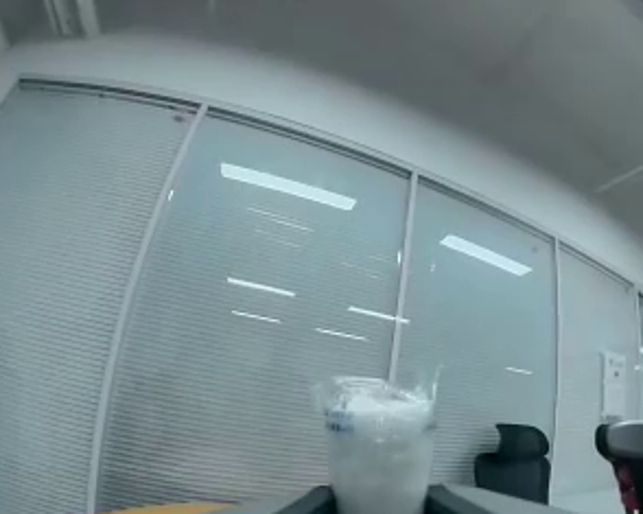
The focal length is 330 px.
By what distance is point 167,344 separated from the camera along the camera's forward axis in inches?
46.63

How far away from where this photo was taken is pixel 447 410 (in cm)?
131.9

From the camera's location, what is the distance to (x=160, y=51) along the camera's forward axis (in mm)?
1658

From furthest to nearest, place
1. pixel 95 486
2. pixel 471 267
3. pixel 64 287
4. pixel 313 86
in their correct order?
pixel 313 86 > pixel 471 267 > pixel 64 287 > pixel 95 486

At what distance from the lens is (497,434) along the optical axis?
132.9 cm

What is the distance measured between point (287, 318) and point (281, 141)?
34.32 inches

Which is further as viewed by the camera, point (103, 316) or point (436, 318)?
point (436, 318)

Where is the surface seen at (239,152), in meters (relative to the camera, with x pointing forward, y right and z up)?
(1.558, -0.382, 0.493)

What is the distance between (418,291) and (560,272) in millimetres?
1148

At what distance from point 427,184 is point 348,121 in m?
0.54

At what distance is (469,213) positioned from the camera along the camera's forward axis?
176.9cm

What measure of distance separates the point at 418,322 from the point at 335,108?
1.22 meters

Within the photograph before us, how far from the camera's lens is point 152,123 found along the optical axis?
4.963 ft

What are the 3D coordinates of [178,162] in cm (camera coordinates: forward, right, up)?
(144.6, -62.8, 42.6)

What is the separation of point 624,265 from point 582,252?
703mm

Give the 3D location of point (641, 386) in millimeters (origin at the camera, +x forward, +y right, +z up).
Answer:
(1755, 2533, -902)

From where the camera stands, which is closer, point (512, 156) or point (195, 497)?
point (195, 497)

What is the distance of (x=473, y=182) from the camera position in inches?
73.64

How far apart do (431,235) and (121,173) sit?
1474 millimetres

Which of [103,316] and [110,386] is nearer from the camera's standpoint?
[110,386]

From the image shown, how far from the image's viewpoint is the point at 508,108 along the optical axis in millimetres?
2242

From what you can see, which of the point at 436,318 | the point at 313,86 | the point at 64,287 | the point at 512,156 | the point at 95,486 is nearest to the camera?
the point at 95,486

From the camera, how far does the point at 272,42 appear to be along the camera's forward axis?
1.87 m
